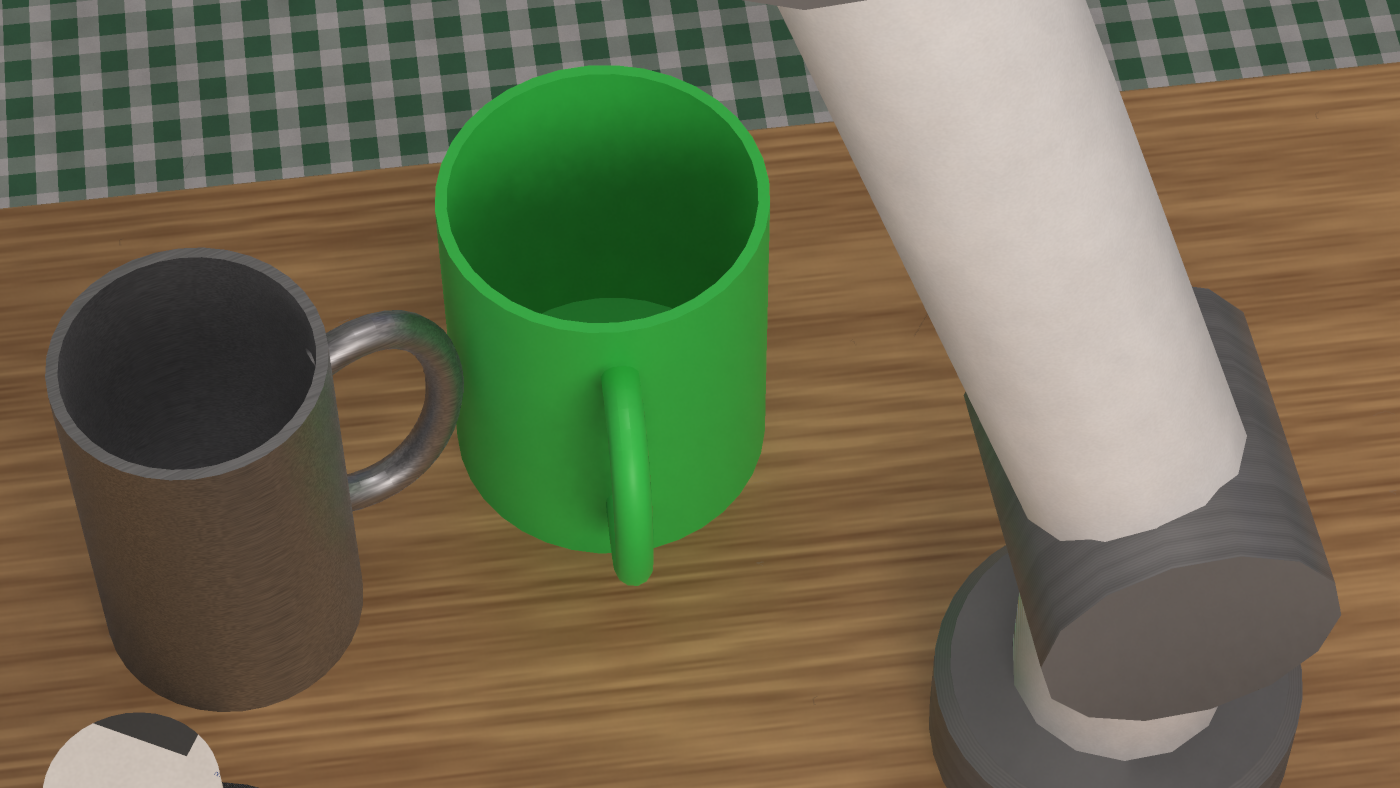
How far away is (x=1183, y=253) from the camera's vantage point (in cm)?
108.1

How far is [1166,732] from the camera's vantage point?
3.088ft

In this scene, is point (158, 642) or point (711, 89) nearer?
point (158, 642)

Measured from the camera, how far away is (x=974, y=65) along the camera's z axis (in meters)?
0.70

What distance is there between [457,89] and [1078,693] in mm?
1288

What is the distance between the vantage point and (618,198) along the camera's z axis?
1.03 m

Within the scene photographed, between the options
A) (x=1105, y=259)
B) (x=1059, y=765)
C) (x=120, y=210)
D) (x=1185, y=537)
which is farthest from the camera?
(x=120, y=210)

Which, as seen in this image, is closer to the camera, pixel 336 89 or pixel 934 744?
pixel 934 744

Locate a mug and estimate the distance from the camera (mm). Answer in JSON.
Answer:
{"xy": [252, 528], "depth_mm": 928}

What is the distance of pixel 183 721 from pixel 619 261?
0.18 metres

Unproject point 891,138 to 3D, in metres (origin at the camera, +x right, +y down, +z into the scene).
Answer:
(0.037, -0.049, 0.725)

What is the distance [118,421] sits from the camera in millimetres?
979

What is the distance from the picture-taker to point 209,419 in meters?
1.00

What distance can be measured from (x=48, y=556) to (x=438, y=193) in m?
0.16

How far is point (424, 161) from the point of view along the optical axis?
2105 mm

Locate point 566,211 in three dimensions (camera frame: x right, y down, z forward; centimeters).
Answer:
(-3.7, -5.0, 103.1)

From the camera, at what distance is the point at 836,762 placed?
989 mm

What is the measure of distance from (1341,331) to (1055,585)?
0.23m
